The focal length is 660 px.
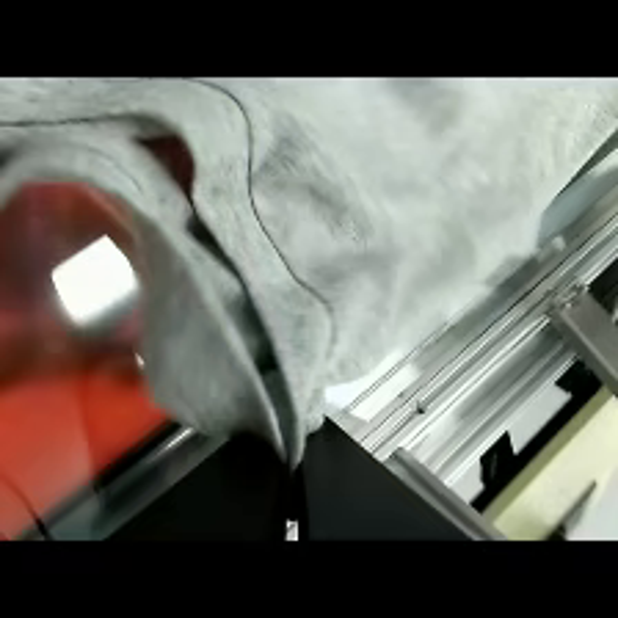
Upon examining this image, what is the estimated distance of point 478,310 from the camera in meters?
0.449

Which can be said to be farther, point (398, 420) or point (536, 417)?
point (536, 417)

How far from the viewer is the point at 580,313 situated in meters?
0.478

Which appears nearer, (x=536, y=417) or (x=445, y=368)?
(x=445, y=368)

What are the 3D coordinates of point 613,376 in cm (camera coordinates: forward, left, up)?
(45.0, -22.1, -3.9)

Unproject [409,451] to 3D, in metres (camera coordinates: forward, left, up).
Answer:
(0.448, -0.082, -0.089)

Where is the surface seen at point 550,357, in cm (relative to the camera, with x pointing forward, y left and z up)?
(59.3, -23.5, -3.4)

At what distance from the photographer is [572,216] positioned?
45.9 centimetres

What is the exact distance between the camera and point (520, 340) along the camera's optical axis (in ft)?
1.635

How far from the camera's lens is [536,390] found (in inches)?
24.13

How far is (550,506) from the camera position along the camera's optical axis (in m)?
0.751

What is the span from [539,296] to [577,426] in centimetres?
29.7

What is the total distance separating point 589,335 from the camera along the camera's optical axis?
46.7 cm

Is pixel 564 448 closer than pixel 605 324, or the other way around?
pixel 605 324

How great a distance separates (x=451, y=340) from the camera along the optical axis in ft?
1.463

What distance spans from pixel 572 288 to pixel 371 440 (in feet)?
0.625

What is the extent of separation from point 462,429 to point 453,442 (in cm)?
1.5

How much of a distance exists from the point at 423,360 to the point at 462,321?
0.122 ft

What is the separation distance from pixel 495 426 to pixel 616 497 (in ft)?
1.052

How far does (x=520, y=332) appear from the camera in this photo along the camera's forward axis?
19.26 inches

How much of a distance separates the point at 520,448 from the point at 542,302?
22.6 centimetres
